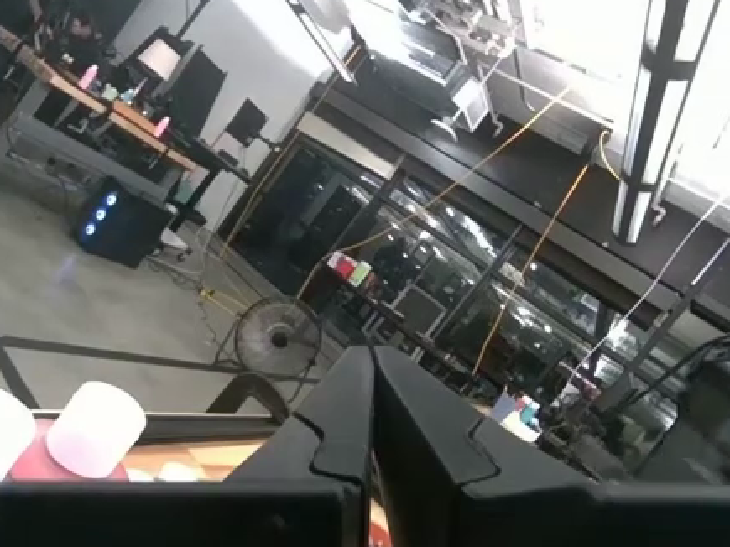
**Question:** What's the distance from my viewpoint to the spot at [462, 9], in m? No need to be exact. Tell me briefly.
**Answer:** 3.3 metres or so.

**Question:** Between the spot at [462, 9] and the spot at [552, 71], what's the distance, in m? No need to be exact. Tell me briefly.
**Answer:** Just about 0.7 metres.

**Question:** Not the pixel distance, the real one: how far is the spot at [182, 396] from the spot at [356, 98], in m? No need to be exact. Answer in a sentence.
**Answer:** The distance is about 3.3 metres.

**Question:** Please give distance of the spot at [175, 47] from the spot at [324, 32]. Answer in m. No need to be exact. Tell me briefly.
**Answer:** Just about 1.4 metres.

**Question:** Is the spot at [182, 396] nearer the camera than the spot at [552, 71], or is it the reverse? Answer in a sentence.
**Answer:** It's the spot at [182, 396].

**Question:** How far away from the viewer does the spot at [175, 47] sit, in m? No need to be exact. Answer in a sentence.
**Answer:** Its depth is about 3.4 metres.

